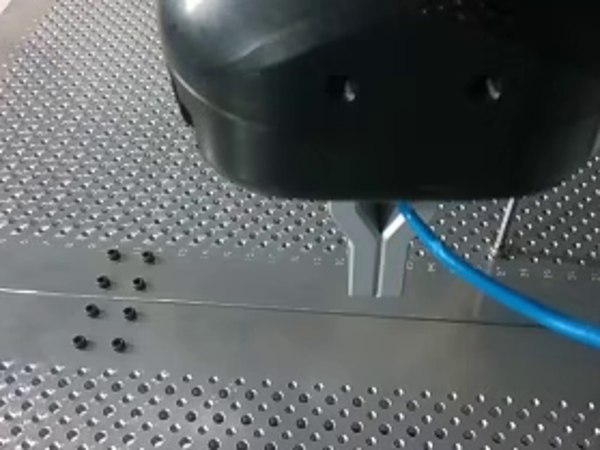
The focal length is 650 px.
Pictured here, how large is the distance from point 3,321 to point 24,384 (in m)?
0.07

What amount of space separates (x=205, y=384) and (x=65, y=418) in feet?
0.33

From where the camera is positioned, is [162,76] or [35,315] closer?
[35,315]

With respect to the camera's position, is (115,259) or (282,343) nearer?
(282,343)

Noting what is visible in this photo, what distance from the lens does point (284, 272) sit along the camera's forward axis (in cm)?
56.2

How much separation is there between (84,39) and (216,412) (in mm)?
537

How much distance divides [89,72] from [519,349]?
22.14 inches

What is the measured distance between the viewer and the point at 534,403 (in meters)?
0.48

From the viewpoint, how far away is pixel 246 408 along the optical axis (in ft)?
1.56

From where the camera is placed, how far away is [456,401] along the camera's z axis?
18.69 inches

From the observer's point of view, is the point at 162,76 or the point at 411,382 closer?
the point at 411,382

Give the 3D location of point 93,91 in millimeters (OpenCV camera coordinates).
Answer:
(-229, -148, 747)

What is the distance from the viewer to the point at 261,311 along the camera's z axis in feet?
1.75

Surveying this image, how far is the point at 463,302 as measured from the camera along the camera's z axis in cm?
53.7

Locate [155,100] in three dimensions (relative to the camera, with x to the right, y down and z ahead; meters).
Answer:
(-0.158, -0.137, 0.735)

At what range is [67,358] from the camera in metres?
0.51

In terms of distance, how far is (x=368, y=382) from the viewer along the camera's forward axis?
0.49 meters
